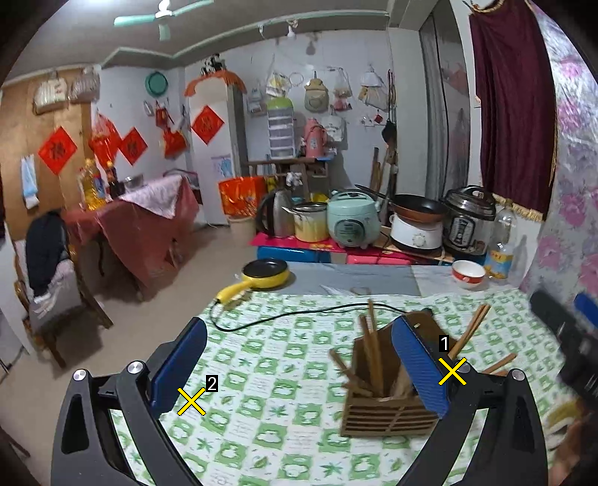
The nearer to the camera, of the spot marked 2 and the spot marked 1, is the spot marked 1.
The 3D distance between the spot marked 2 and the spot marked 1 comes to 40.6 cm.
